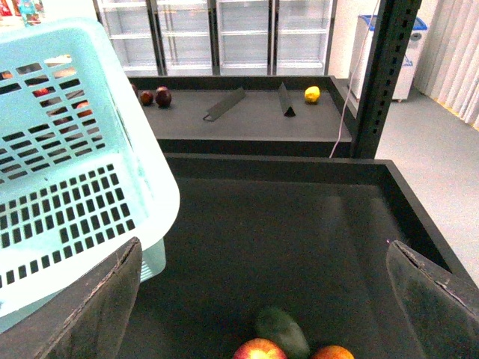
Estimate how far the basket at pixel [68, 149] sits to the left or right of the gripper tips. Left 9.8 inches
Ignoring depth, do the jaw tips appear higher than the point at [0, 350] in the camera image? Yes
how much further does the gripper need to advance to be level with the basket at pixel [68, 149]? 12.0 inches
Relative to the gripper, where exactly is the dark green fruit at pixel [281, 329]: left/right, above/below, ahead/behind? Right 2.1 inches, then down 13.6 inches, then forward 7.9 inches
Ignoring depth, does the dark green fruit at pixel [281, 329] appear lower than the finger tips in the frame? Yes
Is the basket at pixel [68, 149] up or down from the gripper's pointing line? Down
